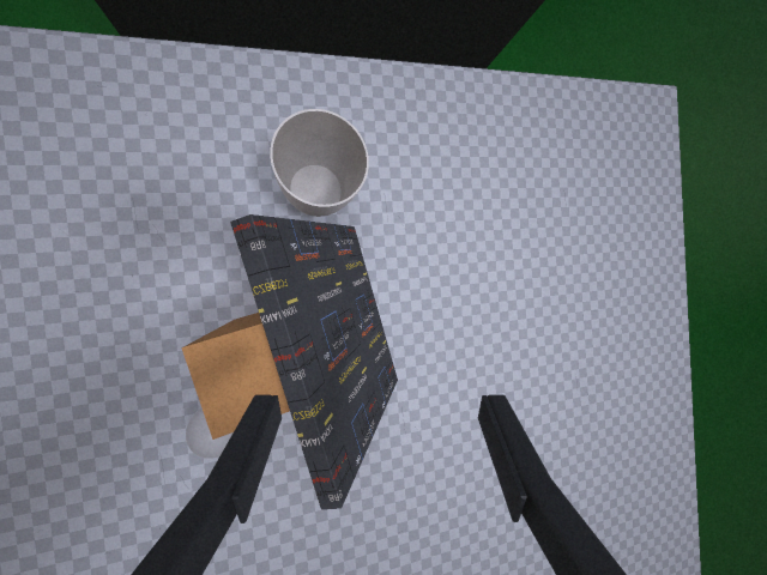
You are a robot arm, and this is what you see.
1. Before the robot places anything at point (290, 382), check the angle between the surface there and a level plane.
about 29°
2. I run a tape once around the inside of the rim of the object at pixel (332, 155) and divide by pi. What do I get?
about 6.1 centimeters
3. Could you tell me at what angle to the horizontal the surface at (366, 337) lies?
about 61°
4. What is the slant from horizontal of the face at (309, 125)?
about 87°
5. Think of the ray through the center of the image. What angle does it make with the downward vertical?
about 14°
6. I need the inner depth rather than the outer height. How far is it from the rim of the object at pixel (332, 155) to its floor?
about 7.4 centimeters
